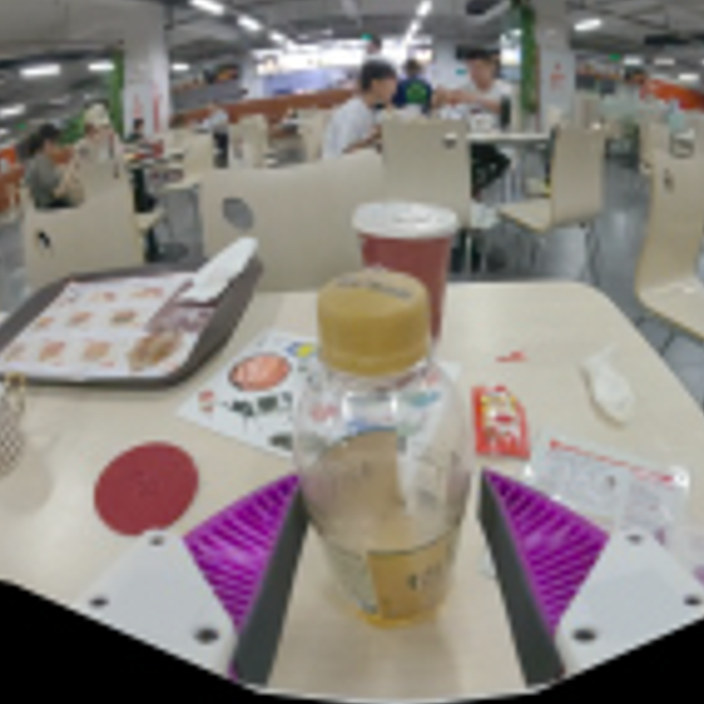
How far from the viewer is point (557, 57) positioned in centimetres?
467.8

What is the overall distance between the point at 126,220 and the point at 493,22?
26.229 feet

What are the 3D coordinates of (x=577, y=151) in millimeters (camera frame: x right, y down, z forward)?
(891, -797, 1426)

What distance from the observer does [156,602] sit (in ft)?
0.235

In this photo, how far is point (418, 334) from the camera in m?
0.105

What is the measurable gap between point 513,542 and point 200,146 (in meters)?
3.656

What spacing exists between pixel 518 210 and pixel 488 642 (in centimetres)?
185.0

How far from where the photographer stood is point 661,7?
11.793ft

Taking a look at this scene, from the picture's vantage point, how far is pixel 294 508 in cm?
12.9

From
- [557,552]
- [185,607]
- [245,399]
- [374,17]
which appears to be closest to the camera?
[185,607]

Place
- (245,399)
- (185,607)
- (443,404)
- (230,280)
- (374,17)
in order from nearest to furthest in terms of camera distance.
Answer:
(185,607), (443,404), (245,399), (230,280), (374,17)

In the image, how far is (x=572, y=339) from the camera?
0.396 metres

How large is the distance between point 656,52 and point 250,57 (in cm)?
734.6

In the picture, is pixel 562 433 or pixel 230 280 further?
pixel 230 280

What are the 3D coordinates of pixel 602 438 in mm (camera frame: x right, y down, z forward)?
(184, 69, 281)

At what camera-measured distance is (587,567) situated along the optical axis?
0.083 metres

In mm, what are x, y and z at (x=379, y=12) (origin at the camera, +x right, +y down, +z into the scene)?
(302, -5896, 5841)

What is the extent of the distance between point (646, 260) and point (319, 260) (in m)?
0.901

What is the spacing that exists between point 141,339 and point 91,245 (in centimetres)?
50.6

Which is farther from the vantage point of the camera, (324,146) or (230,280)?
(324,146)

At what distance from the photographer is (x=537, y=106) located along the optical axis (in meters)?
5.110

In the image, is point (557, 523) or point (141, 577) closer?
point (141, 577)

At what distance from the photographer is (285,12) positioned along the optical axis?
5.626 metres
